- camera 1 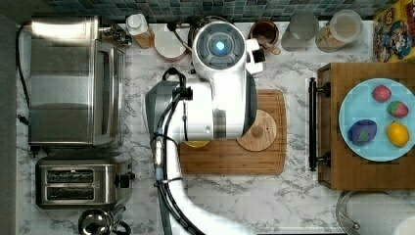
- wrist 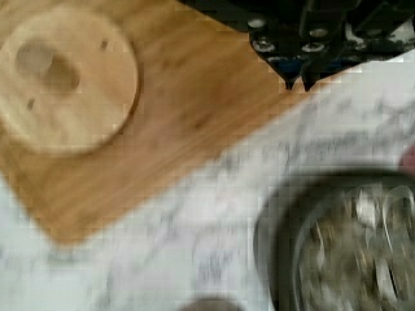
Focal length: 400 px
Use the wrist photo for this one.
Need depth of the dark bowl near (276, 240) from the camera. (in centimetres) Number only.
30.7
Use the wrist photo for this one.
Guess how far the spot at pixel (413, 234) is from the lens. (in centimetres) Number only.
28.5
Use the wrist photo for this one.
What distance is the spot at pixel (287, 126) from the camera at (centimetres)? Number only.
43.7
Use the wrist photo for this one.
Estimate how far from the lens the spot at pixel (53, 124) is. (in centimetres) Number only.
40.0
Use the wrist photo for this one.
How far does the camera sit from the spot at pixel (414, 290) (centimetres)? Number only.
27.2
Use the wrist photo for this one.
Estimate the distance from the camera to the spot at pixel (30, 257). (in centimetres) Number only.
43.3
